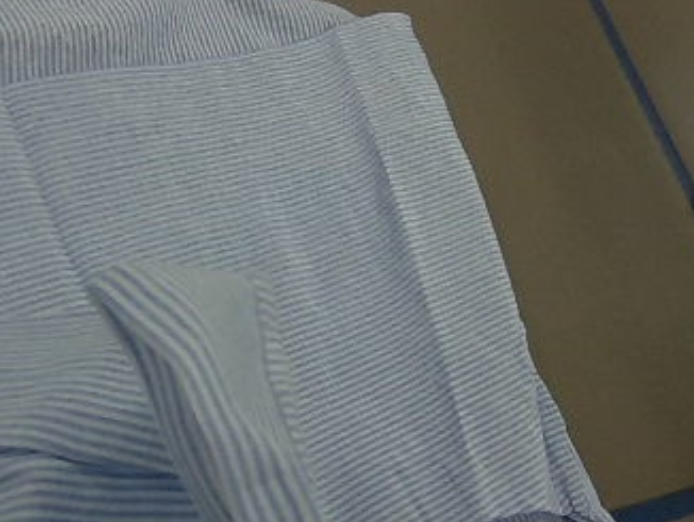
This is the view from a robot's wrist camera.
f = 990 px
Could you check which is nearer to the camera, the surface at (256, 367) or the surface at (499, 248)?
The surface at (256, 367).

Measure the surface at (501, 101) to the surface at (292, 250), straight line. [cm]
15.1 cm.

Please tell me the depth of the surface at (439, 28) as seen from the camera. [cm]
45.6 cm.

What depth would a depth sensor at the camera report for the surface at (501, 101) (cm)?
45.2 cm.

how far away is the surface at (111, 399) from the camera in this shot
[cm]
27.2 cm.

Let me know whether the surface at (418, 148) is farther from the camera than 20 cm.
Yes.

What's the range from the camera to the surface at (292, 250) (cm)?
35.0 cm.

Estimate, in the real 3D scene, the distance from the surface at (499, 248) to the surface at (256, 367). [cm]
20.7 cm.

